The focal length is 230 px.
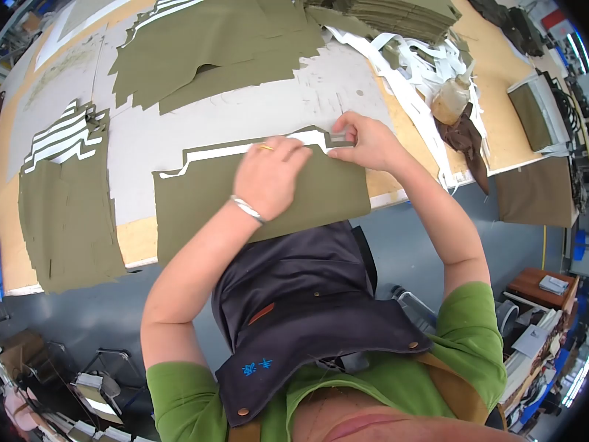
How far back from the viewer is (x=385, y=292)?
3.739ft

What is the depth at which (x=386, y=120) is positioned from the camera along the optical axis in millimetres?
362

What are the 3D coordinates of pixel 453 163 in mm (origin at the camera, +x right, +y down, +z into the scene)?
(335, -117, 380)

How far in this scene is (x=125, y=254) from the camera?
0.324 m

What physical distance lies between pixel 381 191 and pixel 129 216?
1.457 ft

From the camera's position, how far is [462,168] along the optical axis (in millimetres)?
382

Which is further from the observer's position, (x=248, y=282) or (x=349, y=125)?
(x=248, y=282)

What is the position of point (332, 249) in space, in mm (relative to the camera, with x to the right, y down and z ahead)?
(80, 59, 467)

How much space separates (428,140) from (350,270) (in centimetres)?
30.9

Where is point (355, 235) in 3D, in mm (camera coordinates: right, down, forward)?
(141, 34, 510)

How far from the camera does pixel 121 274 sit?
0.320 meters

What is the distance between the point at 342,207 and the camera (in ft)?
1.201

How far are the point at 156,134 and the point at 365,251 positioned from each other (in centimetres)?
48.3

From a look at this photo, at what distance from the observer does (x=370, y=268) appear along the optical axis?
0.459 meters

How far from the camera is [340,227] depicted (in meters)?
0.505

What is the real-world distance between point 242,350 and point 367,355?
16.2 cm

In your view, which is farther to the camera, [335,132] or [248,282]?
[248,282]

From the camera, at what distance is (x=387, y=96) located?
0.370 metres

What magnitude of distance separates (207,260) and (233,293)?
22.1cm

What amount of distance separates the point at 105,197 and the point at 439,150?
0.655 metres
